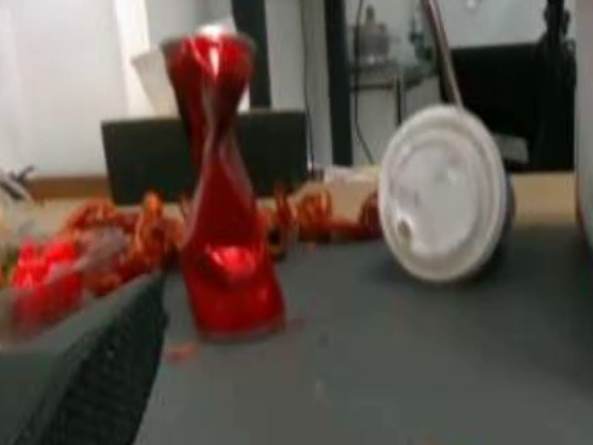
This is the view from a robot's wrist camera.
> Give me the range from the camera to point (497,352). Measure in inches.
13.4
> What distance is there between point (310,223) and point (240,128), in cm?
23.8
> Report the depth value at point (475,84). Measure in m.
2.703
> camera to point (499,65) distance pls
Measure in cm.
261.0
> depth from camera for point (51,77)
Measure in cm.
94.0
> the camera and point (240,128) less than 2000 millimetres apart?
Yes
